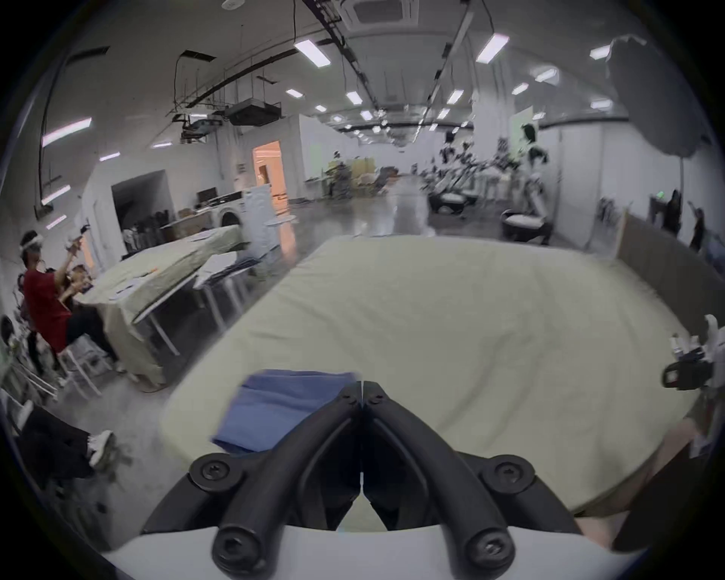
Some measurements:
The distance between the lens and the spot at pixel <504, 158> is 1781 mm.
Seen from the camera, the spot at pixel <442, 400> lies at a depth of 312 mm.
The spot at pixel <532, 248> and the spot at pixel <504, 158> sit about 1729 mm from each other.
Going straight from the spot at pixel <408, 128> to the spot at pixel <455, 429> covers 8871 mm.
